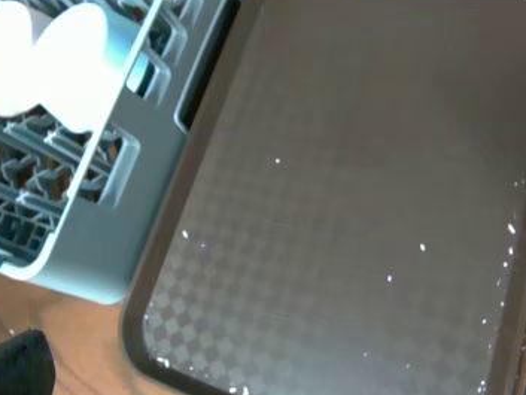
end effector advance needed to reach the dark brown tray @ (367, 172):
290 mm
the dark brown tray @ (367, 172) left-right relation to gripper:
Right
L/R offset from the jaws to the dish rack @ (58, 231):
166 mm left
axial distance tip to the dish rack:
236 mm
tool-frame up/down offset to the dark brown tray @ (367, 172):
71 mm down
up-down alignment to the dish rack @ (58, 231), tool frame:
97 mm down
